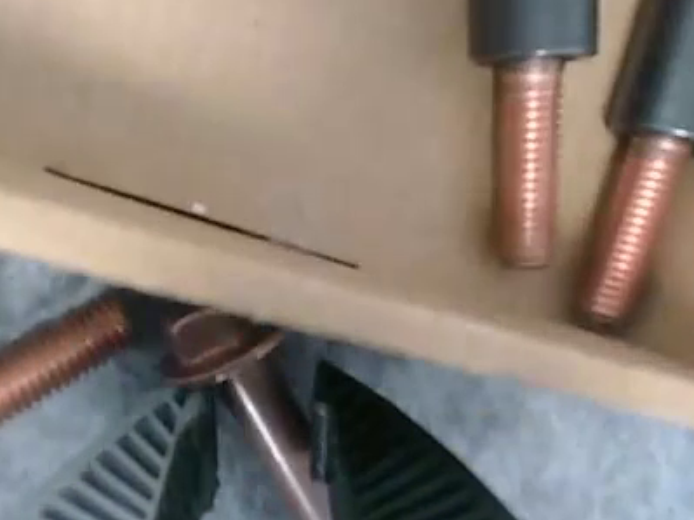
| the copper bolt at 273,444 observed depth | 11.9cm |
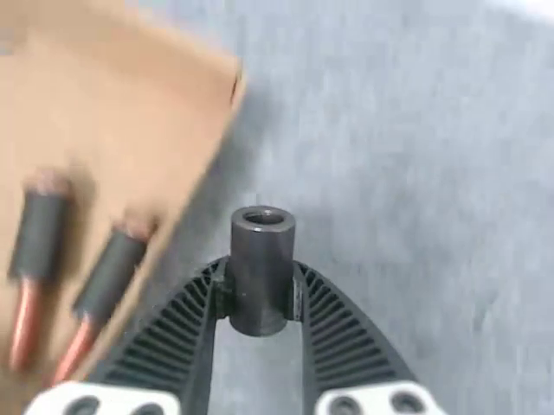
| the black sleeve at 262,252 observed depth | 10.5cm |
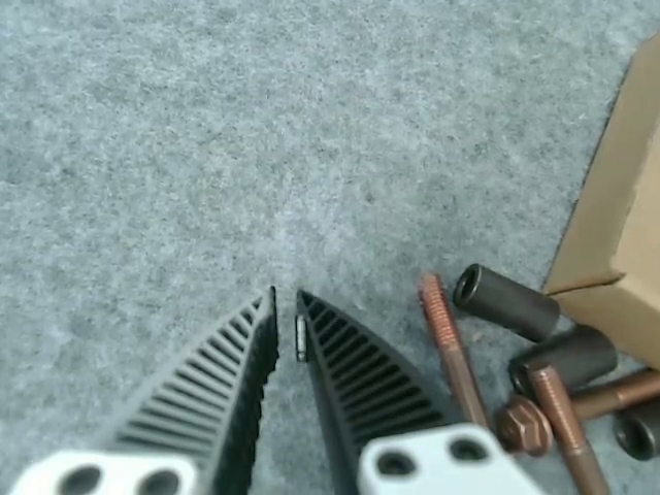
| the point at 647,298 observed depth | 14.6cm |
